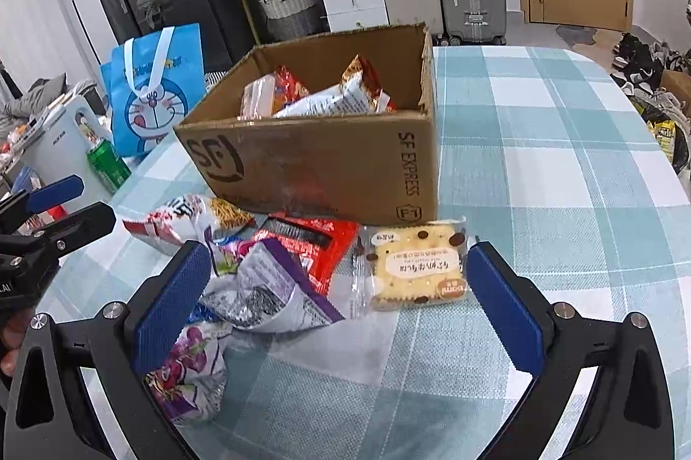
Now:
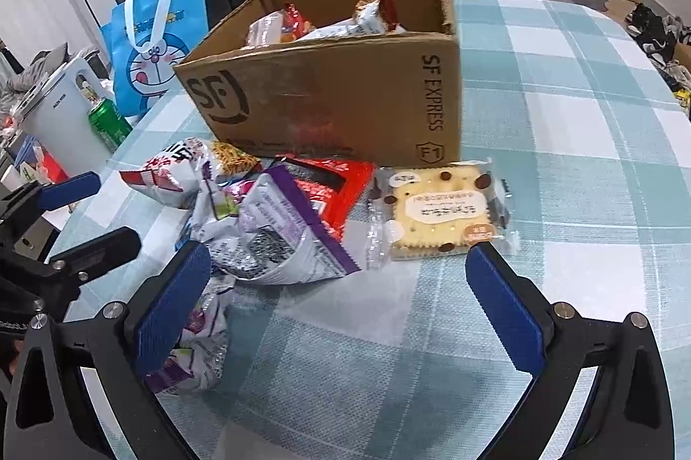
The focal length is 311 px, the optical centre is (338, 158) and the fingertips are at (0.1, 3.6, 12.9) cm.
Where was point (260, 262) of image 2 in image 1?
[255, 314]
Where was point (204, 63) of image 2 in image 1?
[203, 128]
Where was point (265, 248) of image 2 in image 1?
[260, 303]
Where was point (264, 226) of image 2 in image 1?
[259, 285]
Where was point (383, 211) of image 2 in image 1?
[365, 267]
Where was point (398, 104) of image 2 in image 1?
[378, 173]
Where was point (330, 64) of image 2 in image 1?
[317, 138]
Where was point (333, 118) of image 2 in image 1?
[321, 183]
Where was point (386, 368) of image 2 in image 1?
[367, 404]
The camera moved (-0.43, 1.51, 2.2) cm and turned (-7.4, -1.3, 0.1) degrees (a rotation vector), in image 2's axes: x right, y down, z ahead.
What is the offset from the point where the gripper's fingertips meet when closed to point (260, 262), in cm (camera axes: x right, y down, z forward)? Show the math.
Same point in image 1: (255, 314)
Lens distortion: too large to triangulate
Depth: about 13.4 cm
Right of the camera: about -3.6 cm
Down from the camera: about 4.8 cm
From the fingertips = (right, down, depth) - fingertips = (-3.6, 4.8, 13.4) - (0.1, 3.6, 12.9) = (-3.7, 1.2, 0.5) cm
Is that point where the fingertips would close? maybe
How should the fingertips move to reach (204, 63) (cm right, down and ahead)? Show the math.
Same point in image 1: (203, 128)
Lens distortion: too large to triangulate
Depth: about 19.5 cm
Right of the camera: about -9.4 cm
Down from the camera: about -6.6 cm
From the fingertips = (right, down, depth) - fingertips = (-9.4, -6.6, 19.5) - (0.1, 3.6, 12.9) = (-9.5, -10.2, 6.6) cm
Is that point where the fingertips would close? no
